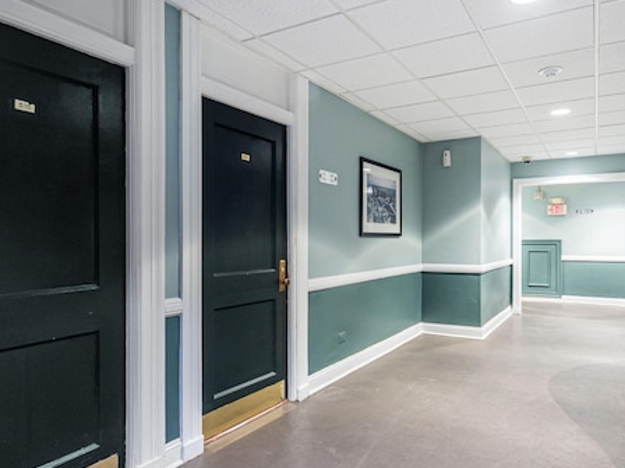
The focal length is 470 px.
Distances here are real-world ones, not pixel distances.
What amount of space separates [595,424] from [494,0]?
283cm

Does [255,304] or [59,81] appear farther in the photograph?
[255,304]

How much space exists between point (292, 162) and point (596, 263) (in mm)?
8085

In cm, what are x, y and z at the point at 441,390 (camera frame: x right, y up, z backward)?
(111, -135, -391)

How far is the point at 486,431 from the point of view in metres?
3.05

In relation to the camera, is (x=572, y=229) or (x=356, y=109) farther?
(x=572, y=229)

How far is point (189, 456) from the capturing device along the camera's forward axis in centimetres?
273

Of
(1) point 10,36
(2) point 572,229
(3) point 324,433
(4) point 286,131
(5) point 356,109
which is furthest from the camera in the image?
(2) point 572,229

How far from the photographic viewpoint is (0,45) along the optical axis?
2043 mm

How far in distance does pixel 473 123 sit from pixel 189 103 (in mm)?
3607

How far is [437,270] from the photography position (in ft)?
20.6

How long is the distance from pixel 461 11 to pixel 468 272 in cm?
393

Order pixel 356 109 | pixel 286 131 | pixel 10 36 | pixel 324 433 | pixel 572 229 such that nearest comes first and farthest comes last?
1. pixel 10 36
2. pixel 324 433
3. pixel 286 131
4. pixel 356 109
5. pixel 572 229

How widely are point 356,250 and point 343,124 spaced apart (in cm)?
122

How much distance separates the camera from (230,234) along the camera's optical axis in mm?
3173

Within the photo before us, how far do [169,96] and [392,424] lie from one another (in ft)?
8.41

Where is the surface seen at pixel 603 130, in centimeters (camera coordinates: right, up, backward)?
(350, 124, -552)

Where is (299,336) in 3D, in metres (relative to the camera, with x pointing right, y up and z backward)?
(-0.10, -0.83, -3.74)

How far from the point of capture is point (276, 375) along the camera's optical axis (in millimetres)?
3581

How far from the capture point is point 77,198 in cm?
231

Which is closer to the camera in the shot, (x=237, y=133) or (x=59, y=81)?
(x=59, y=81)

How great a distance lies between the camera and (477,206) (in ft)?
19.8

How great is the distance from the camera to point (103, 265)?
2.39 metres
